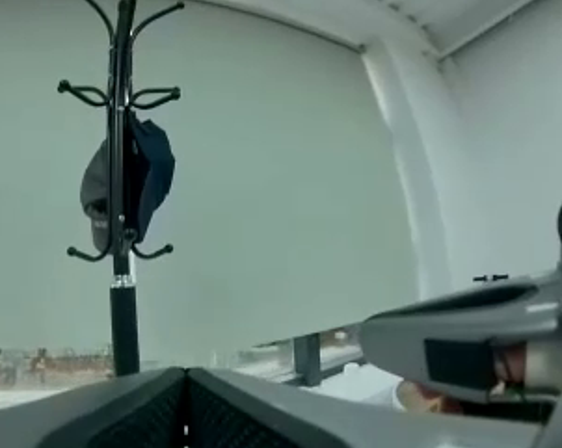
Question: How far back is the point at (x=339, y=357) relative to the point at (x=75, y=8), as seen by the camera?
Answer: About 60.1cm.

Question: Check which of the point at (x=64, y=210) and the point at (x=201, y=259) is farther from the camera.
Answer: The point at (x=201, y=259).

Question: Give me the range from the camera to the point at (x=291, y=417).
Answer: About 7.1cm.

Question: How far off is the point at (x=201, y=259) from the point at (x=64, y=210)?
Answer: About 55.7cm.

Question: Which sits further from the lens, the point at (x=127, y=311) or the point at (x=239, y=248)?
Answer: The point at (x=239, y=248).

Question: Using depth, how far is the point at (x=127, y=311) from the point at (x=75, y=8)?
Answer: About 151.3cm.

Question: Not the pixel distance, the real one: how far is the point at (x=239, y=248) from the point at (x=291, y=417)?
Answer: About 109.6cm.

